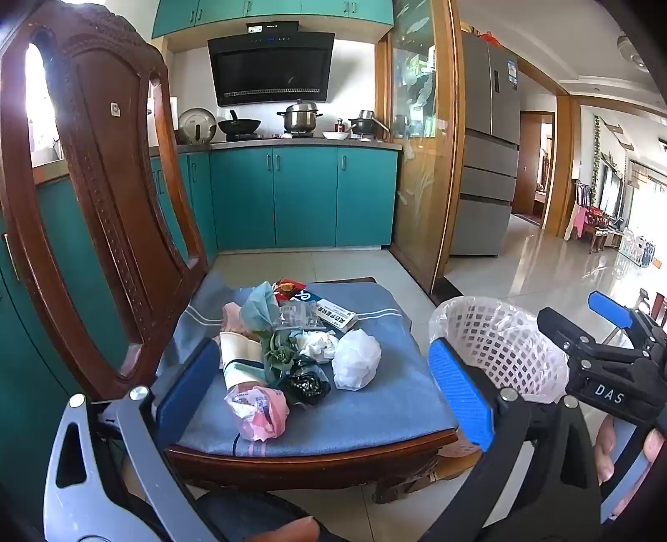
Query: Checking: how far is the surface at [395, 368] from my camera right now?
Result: ~0.36 metres
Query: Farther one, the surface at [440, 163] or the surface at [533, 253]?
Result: the surface at [533, 253]
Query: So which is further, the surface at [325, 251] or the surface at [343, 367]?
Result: the surface at [325, 251]
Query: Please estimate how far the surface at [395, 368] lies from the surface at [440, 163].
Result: ~1.17 metres
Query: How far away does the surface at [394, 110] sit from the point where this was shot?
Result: ~1.65 metres
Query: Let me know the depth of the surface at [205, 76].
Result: ~1.55 metres
